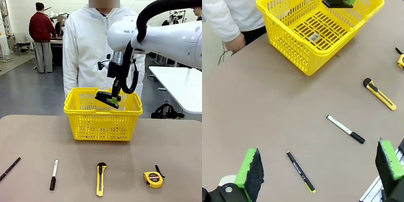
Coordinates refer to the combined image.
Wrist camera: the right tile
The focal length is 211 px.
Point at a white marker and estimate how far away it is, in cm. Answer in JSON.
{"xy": [345, 129], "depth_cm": 61.0}
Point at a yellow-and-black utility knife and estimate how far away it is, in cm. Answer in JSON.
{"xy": [379, 94], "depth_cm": 67.8}
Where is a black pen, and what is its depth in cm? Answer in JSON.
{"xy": [301, 173], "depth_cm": 53.7}
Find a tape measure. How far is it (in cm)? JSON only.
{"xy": [403, 61], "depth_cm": 74.9}
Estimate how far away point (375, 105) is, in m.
0.668
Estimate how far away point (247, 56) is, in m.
0.675
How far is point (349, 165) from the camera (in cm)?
57.1
